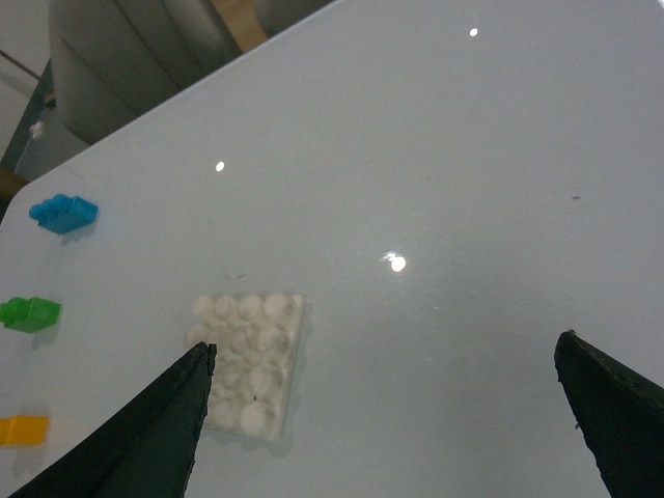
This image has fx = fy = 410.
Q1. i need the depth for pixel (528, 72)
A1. Estimated at 379 millimetres.

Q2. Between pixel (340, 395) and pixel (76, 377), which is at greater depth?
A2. The more distant is pixel (76, 377).

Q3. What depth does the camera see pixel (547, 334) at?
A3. 286 millimetres, roughly.

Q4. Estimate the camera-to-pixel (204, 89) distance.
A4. About 664 millimetres from the camera.

